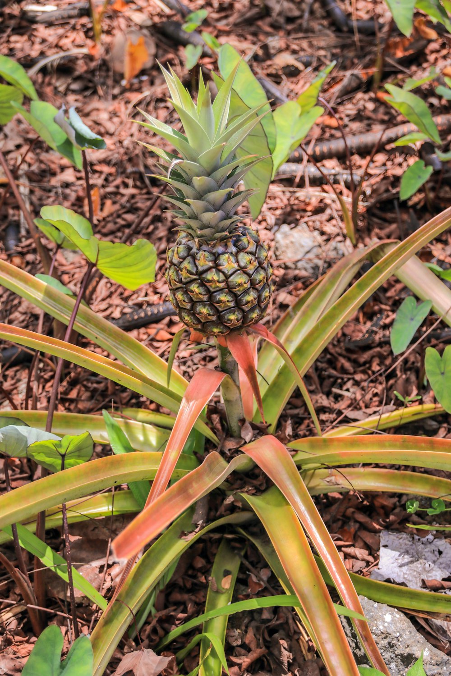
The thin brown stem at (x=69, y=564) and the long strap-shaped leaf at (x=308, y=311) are 0.375 m apart.
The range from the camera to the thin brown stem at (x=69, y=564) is 0.606 m.
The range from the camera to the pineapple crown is 0.570 m.
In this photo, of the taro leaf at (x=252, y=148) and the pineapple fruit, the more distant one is the taro leaf.
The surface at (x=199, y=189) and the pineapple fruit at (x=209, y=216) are 0.026 m apart.
